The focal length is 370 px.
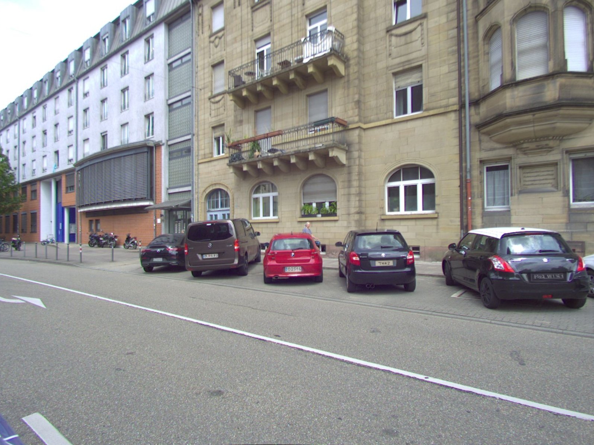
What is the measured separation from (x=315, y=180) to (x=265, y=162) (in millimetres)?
2572

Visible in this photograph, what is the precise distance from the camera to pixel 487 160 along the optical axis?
12898 millimetres

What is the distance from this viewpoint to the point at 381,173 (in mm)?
15109

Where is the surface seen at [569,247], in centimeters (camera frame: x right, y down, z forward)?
(501, 45, 717)

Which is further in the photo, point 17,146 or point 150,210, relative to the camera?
point 17,146

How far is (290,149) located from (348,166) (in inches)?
110

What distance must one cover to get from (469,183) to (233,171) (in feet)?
35.3

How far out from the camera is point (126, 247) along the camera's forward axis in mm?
26272

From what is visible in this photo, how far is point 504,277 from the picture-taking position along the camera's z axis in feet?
23.4

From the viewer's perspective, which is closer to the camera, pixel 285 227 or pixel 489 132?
pixel 489 132

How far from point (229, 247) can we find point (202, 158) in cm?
1215

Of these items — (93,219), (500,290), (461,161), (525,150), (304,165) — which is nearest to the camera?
(500,290)

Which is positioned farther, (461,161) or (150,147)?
(150,147)

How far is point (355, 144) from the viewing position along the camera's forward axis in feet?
50.4

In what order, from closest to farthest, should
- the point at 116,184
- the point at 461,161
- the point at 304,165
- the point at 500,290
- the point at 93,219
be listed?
the point at 500,290 → the point at 461,161 → the point at 304,165 → the point at 116,184 → the point at 93,219

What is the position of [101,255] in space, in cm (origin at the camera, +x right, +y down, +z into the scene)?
(-1249, 204, 2299)

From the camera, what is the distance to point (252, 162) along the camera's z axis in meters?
17.6

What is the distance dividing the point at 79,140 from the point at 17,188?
13935mm

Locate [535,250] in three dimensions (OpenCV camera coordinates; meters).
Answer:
(4.27, 0.50, 6.94)

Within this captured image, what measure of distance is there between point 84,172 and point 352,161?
25.6 meters

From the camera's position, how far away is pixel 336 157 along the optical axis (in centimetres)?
1523

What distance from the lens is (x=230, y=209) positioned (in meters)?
20.6

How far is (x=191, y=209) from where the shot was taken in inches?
896
